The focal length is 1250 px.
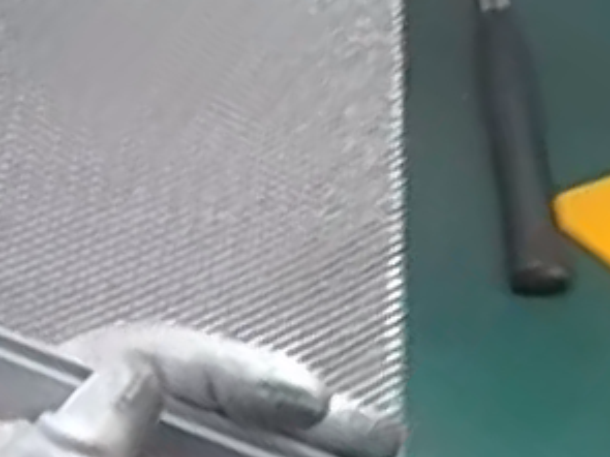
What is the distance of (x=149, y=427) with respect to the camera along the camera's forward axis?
0.30 meters

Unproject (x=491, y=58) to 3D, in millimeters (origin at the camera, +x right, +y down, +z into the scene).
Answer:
(83, -76, 557)

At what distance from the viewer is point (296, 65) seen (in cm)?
57.6

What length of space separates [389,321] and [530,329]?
0.06m

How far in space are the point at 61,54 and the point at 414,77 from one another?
165mm

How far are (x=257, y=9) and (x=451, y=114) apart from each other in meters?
0.12

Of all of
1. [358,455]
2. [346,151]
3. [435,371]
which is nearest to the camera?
[358,455]

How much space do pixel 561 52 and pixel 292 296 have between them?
0.17 m

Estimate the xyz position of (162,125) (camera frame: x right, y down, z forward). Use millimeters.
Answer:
(-65, -47, 566)

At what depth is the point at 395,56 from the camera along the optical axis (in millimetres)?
566

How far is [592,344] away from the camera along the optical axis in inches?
20.24

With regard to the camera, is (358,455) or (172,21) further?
(172,21)

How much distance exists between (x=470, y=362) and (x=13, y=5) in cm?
27.8

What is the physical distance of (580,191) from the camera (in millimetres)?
529

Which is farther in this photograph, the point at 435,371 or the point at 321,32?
the point at 321,32

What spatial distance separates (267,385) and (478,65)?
0.943 ft

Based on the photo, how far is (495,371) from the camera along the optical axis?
49.8cm

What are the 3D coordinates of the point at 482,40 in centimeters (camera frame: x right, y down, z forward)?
(8.0, -8.5, 56.2)

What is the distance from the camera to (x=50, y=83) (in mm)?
573

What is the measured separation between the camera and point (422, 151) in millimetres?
536

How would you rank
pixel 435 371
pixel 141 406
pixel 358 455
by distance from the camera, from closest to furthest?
1. pixel 141 406
2. pixel 358 455
3. pixel 435 371

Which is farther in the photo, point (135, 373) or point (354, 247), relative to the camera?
point (354, 247)

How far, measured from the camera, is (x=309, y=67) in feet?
1.89
